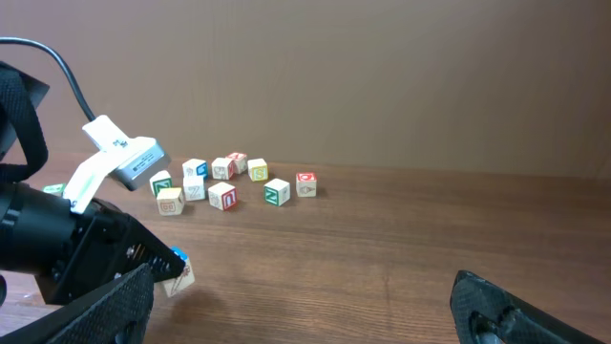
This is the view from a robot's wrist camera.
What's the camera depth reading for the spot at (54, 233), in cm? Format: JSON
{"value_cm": 20.8}
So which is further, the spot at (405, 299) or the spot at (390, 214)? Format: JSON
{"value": "spot at (390, 214)"}
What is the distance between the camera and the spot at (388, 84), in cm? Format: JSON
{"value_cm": 55.9}
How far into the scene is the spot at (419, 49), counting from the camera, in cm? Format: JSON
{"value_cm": 52.9}
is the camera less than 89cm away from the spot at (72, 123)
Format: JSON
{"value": true}
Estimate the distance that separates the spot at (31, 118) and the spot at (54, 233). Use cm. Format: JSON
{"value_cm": 7.7}
